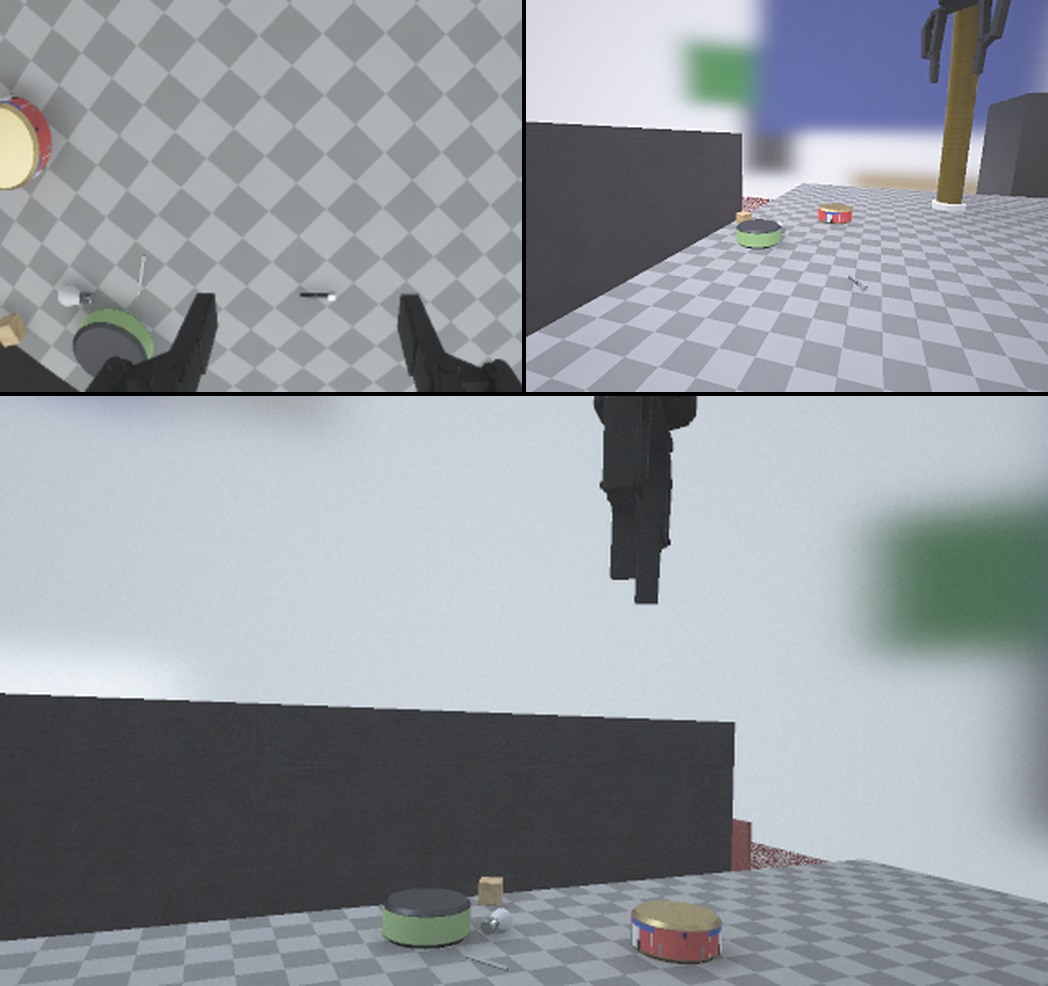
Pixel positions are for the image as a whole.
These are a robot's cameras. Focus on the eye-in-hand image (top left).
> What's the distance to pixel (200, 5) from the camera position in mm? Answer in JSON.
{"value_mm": 414}
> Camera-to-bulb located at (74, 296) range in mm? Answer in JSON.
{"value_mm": 505}
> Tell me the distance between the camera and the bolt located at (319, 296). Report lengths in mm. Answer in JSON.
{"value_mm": 498}
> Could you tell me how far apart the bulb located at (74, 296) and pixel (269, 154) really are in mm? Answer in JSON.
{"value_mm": 248}
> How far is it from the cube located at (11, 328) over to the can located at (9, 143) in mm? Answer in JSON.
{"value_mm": 220}
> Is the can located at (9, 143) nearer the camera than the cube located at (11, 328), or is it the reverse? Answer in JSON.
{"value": "can"}
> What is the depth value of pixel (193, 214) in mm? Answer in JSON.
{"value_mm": 483}
